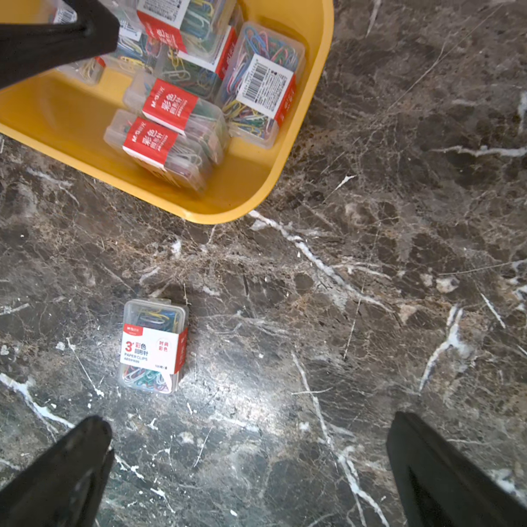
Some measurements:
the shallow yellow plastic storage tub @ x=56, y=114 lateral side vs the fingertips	left
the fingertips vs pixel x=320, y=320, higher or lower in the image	lower
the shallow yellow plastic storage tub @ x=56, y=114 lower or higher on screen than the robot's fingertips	higher
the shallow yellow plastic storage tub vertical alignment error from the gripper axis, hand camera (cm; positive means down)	-8.0
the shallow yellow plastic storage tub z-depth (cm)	26.1
